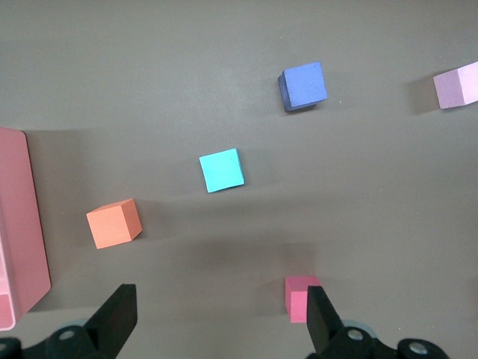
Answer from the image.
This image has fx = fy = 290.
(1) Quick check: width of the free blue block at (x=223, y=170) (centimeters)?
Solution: 6.1
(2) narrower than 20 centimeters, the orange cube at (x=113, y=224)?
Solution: Yes.
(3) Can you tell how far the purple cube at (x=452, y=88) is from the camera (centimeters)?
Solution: 47.4
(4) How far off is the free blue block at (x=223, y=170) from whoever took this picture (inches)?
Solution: 18.4
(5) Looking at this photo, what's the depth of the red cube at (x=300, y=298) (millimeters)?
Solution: 500
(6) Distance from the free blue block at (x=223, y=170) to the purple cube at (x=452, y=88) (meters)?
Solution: 0.402
